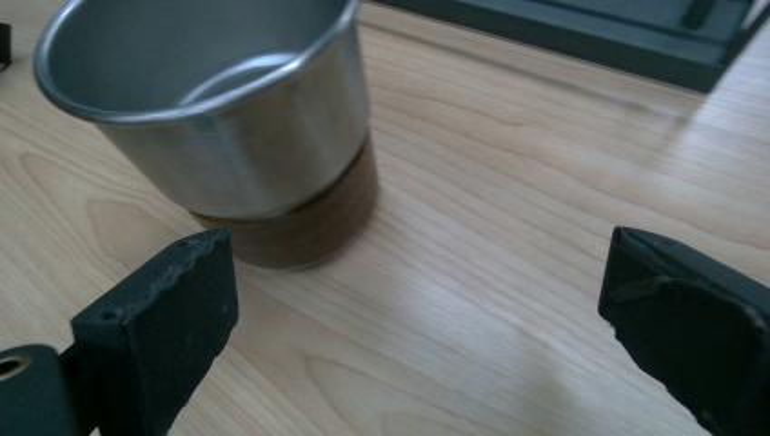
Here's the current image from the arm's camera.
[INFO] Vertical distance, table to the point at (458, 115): 0 millimeters
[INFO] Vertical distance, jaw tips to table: 34 millimeters
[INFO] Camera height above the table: 133 millimeters
